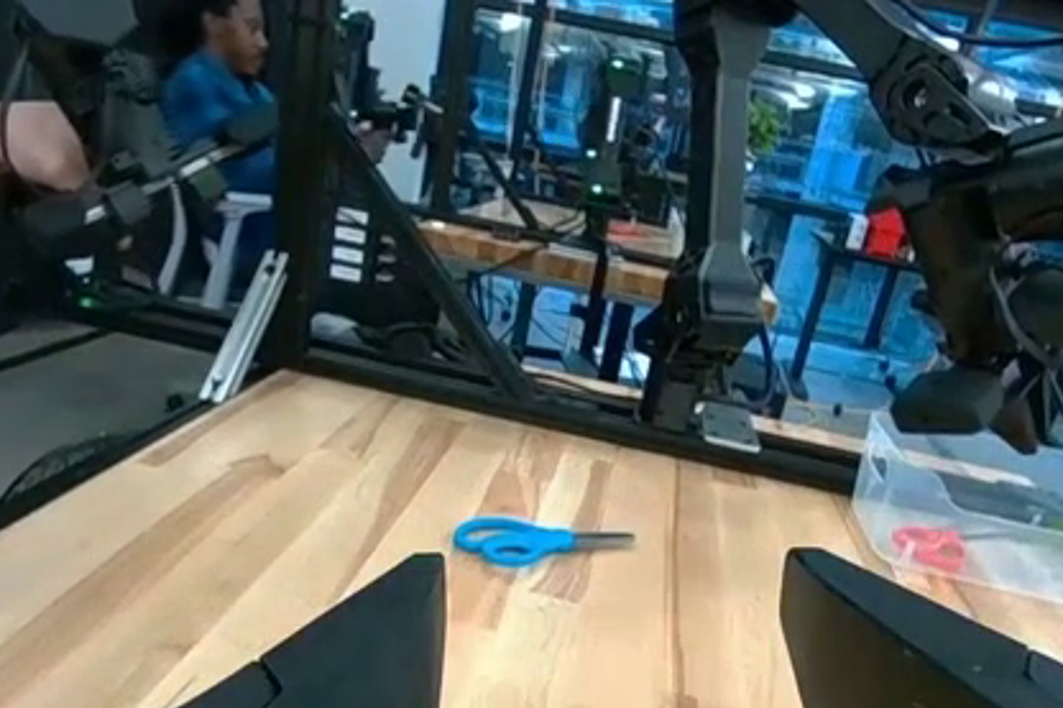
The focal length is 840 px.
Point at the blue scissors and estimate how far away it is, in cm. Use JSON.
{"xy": [504, 540], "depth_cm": 53.8}
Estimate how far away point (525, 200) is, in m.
1.98
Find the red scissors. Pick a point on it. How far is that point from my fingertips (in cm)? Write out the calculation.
Where the fingertips would meet: at (638, 595), depth ≈ 10.9 cm
Red scissors: at (931, 545), depth ≈ 61.8 cm
Forward = object depth − fingertip depth = 61.8 − 10.9 = 50.9 cm
Right of the fingertips ≈ 26.7 cm
Down from the fingertips ≈ 5.0 cm
Distance = √(forward² + right² + down²) = √(50.9² + 26.7² + 5.0²) = 57.7 cm
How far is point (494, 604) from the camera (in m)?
0.48
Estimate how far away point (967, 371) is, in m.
0.54
